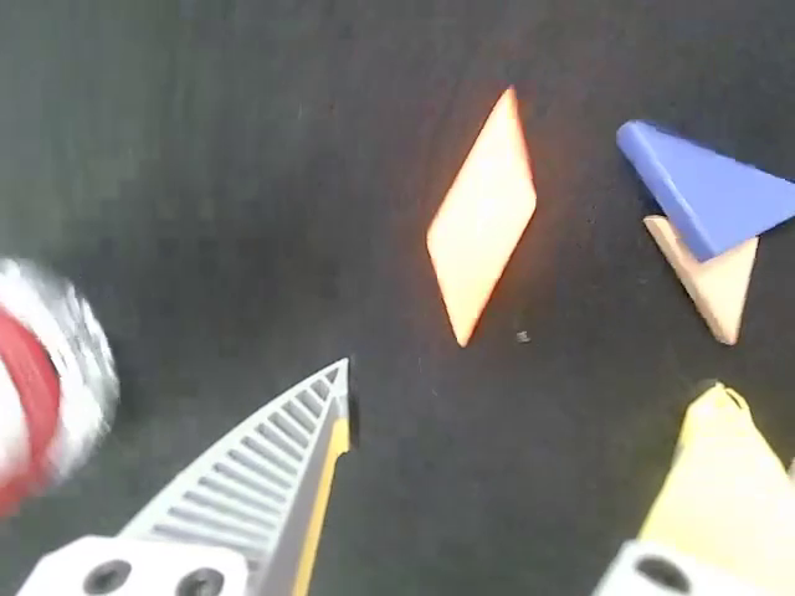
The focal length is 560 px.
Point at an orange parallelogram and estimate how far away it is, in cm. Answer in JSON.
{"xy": [483, 231], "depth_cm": 17.8}
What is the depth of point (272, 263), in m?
0.182
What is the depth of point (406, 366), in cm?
18.7
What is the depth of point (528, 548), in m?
0.195
